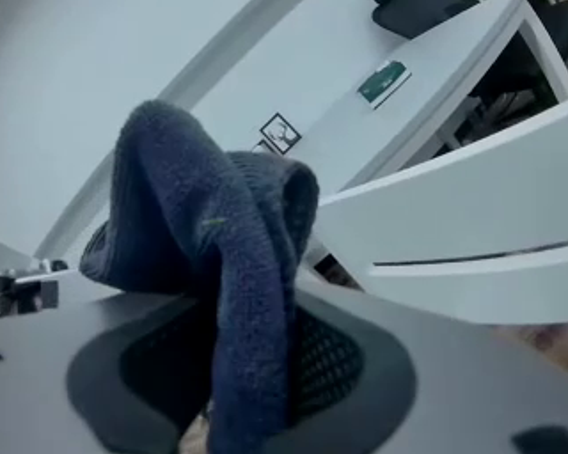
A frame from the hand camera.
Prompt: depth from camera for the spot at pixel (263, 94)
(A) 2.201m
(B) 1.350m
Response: B

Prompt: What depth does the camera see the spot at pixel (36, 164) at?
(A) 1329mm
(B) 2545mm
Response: A

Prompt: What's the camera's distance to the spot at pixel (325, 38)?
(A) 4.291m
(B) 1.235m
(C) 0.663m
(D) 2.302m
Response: B

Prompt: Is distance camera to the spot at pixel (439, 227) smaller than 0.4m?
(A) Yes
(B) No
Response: A

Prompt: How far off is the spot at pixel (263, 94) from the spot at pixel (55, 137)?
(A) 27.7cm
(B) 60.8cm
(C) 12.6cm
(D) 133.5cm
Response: D

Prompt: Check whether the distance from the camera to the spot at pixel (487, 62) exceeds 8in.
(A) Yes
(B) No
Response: A

